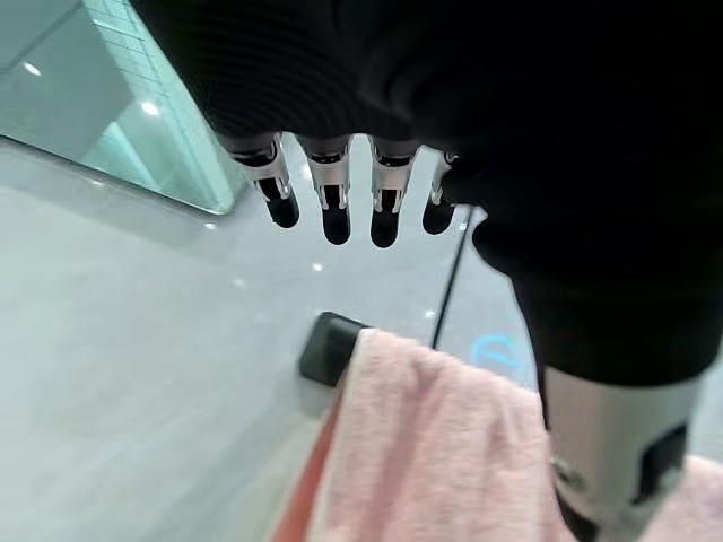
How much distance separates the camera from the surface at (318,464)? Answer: Looks like 247mm.
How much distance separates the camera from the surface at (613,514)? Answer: Looks like 86mm.
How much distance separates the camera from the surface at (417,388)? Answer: Looks like 258mm.
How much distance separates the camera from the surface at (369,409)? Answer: Looks like 252mm.
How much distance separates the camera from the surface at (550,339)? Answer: Looks like 70mm.
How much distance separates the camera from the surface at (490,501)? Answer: Looks like 228mm.
